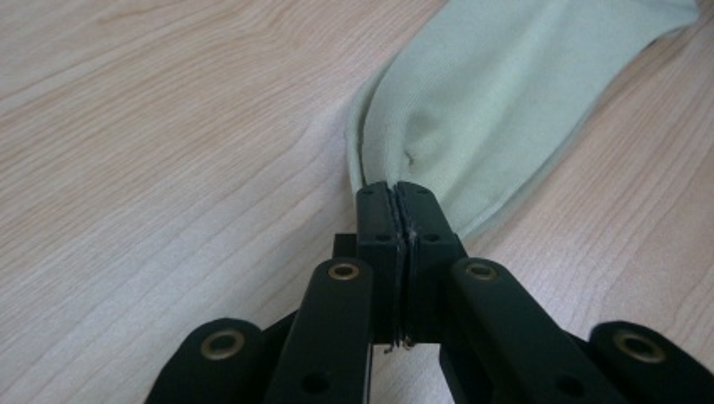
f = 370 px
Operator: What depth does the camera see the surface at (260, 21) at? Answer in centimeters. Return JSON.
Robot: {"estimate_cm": 16.0}
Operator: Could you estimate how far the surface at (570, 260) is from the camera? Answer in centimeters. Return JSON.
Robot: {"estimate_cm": 13.0}
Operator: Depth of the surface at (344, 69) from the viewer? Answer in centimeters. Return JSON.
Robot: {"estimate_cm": 15.3}
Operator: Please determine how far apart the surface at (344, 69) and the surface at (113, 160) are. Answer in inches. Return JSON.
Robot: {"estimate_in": 3.8}
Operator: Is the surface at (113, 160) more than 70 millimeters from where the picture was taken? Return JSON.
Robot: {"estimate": true}
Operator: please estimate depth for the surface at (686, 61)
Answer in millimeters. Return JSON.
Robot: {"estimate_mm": 167}
